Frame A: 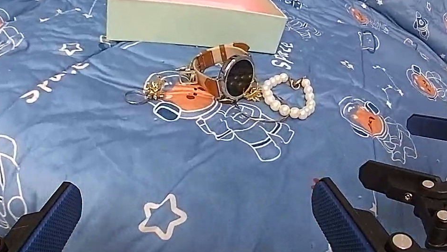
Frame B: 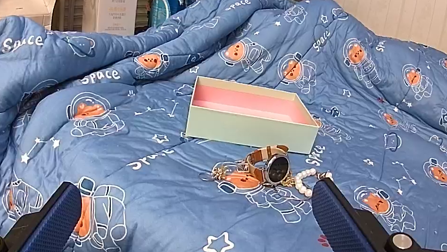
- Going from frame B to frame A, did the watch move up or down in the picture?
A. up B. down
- A
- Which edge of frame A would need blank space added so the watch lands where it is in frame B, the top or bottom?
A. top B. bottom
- A
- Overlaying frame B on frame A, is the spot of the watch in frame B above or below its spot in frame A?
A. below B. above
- A
